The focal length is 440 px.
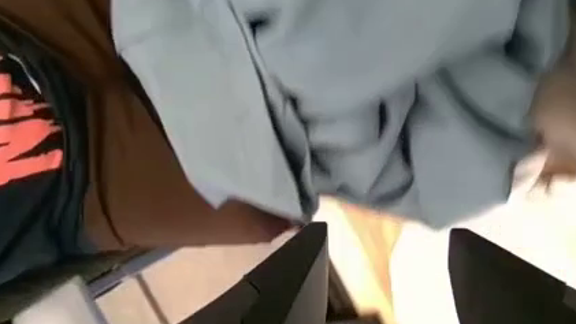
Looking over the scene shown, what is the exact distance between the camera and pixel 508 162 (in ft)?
0.574

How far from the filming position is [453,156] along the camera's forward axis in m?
0.184

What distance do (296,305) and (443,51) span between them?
4.25 inches

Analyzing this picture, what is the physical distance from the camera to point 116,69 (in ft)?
2.462

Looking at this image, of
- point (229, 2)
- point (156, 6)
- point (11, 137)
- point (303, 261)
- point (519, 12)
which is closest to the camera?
point (303, 261)

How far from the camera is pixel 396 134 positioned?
192 mm

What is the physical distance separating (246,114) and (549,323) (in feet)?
0.596

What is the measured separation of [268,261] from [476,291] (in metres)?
0.041

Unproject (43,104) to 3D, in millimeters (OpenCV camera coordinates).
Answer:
(-345, -82, 684)

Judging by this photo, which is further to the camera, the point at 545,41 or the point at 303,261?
the point at 545,41

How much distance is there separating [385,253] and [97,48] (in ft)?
2.031

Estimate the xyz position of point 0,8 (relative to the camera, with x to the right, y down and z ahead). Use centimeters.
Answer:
(-42.6, -23.0, 73.0)

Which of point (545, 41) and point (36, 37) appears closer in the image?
point (545, 41)

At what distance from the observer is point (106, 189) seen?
2.268 ft

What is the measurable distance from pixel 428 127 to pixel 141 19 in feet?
0.589

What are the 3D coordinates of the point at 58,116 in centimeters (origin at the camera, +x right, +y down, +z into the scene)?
(-32.6, -6.5, 68.7)

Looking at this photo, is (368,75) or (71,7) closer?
(368,75)

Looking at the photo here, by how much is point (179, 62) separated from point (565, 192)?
21.8 cm

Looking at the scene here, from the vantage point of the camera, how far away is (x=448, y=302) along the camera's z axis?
0.267 meters

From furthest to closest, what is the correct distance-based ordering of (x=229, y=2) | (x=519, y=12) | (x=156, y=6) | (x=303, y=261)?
(x=156, y=6)
(x=229, y=2)
(x=519, y=12)
(x=303, y=261)

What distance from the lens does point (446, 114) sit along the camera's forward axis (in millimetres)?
173

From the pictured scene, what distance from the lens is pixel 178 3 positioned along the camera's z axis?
25.0 centimetres

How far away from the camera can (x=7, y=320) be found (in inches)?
29.78
